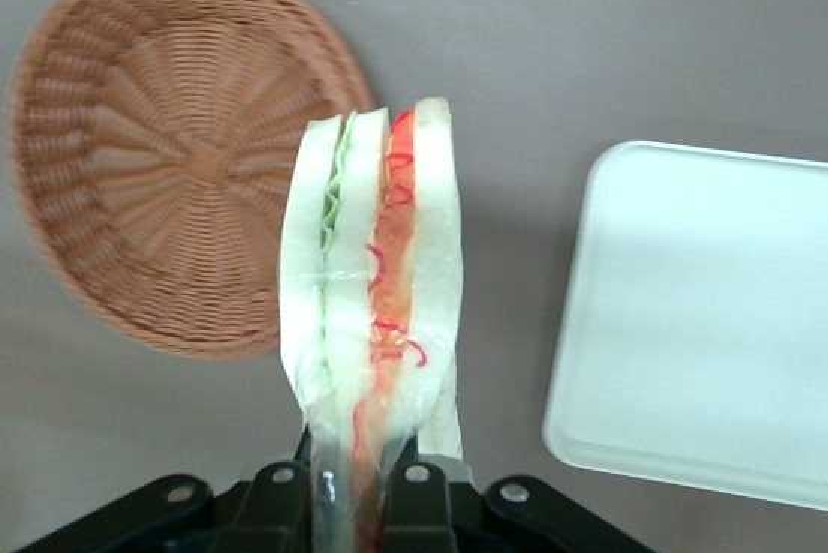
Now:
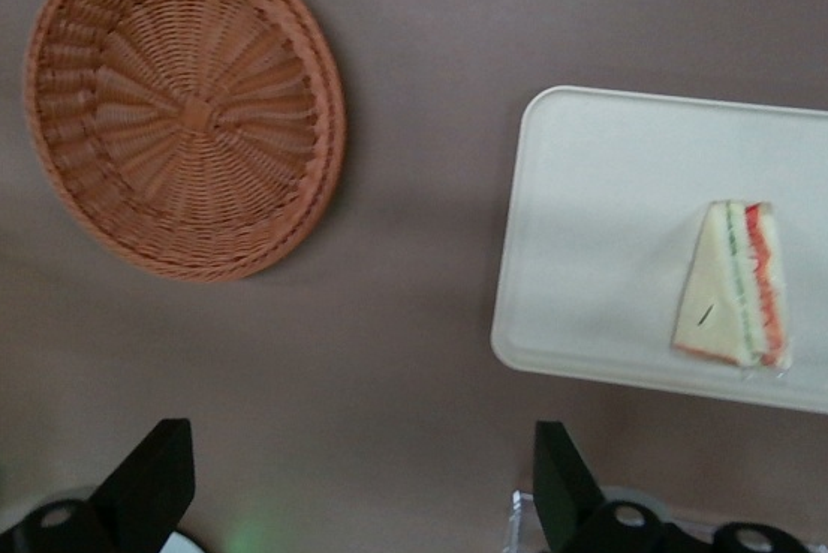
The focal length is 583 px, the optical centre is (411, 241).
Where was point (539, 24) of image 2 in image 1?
[612, 68]
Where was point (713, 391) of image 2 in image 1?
[806, 498]
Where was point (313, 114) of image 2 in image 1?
hidden
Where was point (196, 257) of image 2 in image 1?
[201, 328]
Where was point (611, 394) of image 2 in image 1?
[682, 496]
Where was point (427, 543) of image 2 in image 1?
out of view
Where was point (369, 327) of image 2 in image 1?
hidden
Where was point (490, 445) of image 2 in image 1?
out of view
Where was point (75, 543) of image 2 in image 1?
on the gripper
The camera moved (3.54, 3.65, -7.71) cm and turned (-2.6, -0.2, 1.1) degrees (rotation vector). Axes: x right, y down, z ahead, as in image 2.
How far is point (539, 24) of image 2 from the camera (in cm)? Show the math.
Same point in image 1: (612, 68)
Lens distortion: small
Corrected for the turn = (612, 68) rotated by (2.6, 0.2, -1.1) degrees = (614, 35)
Parallax in x = 614 − 539 = 75 px
Pixels from centre = 614 − 411 = 203 px
Depth = (focal length × move right − pixels from centre × move ahead) / parallax = (583 × 3.54 − 203 × (-7.71)) / 75 = (2063.82 − (-1565.13)) / 75 = 3628.95 / 75 = 48.4 cm
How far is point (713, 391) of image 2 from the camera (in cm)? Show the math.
Same point in image 1: (806, 498)
Lens distortion: small
Corrected for the turn = (806, 498) rotated by (2.6, 0.2, -1.1) degrees = (806, 460)
Parallax in x = 806 − 713 = 93 px
Pixels from centre = 806 − 411 = 395 px
Depth = (focal length × move right − pixels from centre × move ahead) / parallax = (583 × 3.54 − 395 × (-7.71)) / 93 = (2063.82 − (-3045.45)) / 93 = 5109.27 / 93 = 54.9 cm
